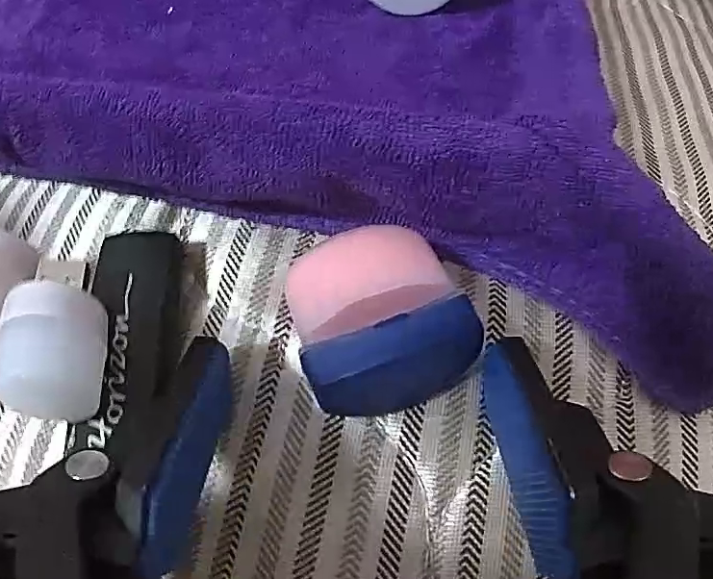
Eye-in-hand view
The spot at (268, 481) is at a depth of 12 cm.
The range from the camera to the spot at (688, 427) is 12 cm.
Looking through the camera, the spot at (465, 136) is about 11 cm away.
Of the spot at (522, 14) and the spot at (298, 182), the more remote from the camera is the spot at (522, 14).
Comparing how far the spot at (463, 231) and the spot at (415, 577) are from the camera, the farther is the spot at (463, 231).
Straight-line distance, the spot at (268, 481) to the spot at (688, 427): 9 cm.
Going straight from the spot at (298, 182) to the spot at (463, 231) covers 4 cm.
